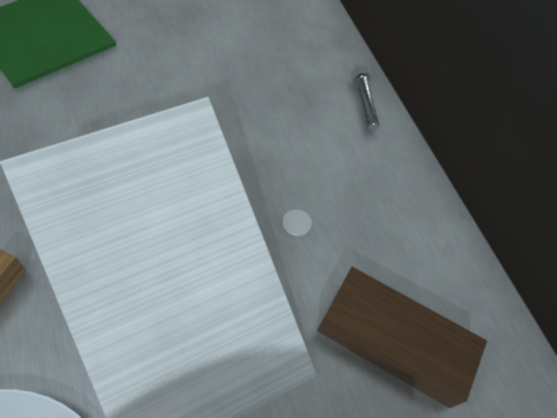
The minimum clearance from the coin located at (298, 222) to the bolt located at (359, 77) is 10.4cm.
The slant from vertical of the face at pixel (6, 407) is 70°.
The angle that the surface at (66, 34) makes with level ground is 0°.
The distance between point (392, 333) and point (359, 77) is 24.6cm.
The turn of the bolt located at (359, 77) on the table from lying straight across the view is 84°.
